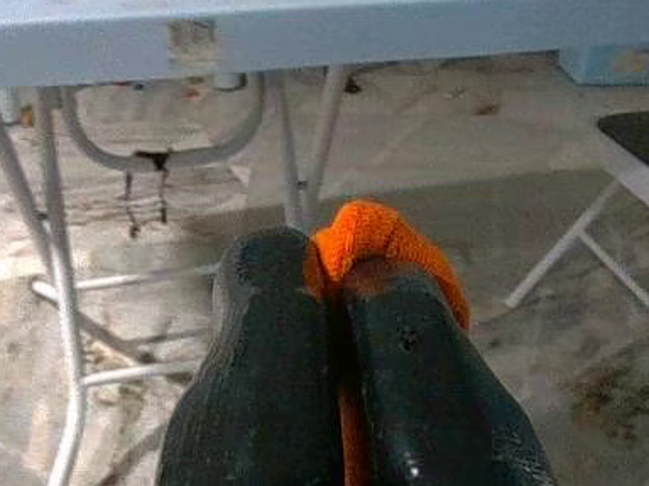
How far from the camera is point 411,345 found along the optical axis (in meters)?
0.070

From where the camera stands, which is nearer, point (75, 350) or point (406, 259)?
point (406, 259)

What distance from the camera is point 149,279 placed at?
3.815ft

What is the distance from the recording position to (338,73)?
2.658 feet

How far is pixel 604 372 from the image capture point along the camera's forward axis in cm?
121.5

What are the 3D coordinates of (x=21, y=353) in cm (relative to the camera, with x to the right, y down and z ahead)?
(-53.2, 19.5, 117.5)

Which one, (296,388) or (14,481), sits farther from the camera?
(14,481)

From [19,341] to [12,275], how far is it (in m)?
0.199

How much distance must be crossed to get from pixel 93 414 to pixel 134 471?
13.7 centimetres

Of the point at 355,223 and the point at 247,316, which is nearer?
the point at 247,316

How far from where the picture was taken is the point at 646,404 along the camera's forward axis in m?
1.160

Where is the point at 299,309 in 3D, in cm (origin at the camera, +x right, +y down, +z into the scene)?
(-0.3, 0.7, 7.4)

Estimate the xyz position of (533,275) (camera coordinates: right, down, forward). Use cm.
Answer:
(38.3, 6.1, 129.5)

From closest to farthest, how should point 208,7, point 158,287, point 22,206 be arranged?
1. point 208,7
2. point 22,206
3. point 158,287

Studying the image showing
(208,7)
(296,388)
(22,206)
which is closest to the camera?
(296,388)

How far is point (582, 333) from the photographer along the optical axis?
129.0 centimetres

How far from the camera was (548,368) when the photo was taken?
1214mm

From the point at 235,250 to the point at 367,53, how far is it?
1.280ft

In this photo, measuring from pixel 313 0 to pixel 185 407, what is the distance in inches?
15.83

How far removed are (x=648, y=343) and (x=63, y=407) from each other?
1026 millimetres

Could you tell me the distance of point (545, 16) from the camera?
0.477 m

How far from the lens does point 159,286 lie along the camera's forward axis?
1327mm
